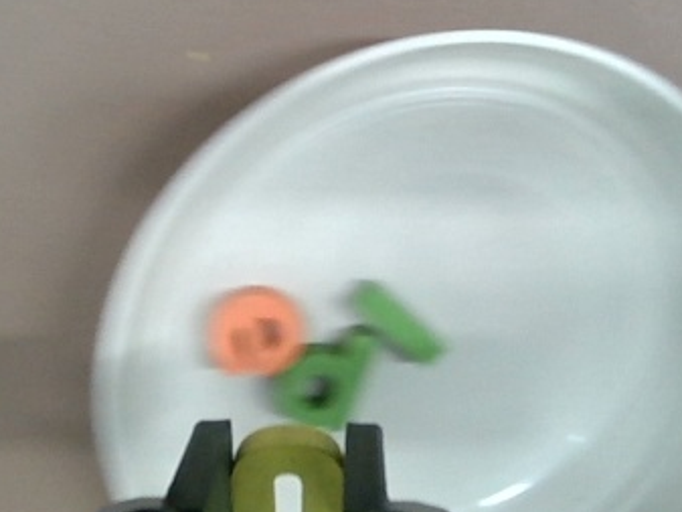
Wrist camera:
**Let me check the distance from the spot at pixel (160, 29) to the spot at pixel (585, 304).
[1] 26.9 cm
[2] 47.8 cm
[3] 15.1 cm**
3

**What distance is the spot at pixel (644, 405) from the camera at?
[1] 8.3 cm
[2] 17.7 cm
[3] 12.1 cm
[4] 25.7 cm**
4

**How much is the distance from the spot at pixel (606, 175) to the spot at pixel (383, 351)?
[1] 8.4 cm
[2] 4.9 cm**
1

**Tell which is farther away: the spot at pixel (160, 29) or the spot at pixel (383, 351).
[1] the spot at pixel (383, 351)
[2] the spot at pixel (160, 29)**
1

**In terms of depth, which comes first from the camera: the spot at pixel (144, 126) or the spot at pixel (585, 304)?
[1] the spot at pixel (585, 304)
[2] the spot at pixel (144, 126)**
2

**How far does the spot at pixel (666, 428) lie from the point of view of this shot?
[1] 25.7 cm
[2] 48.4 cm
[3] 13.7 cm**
1

